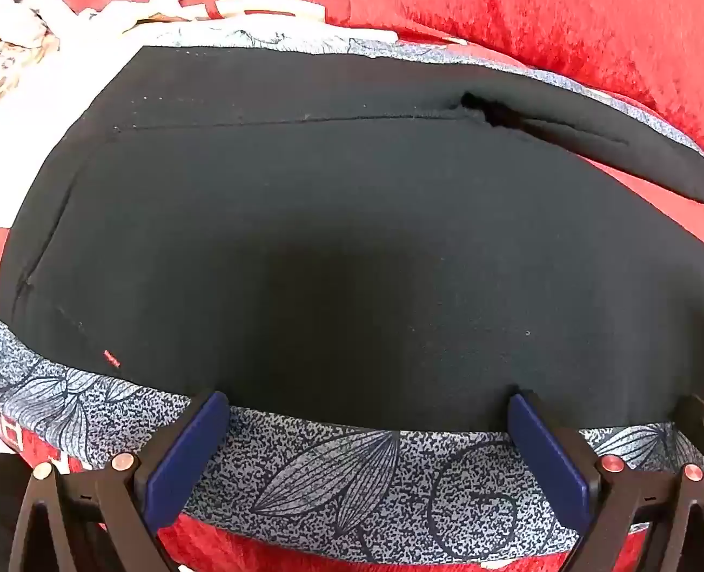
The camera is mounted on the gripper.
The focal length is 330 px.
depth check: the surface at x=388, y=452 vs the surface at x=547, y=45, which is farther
the surface at x=547, y=45

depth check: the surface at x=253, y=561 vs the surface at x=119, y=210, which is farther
the surface at x=119, y=210

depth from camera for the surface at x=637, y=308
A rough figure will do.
115 mm

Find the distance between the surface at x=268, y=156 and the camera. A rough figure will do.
145 mm

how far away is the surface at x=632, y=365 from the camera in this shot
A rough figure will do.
104 mm

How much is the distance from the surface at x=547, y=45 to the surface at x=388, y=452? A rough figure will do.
454 mm

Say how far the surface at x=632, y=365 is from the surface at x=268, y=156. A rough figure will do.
192 mm

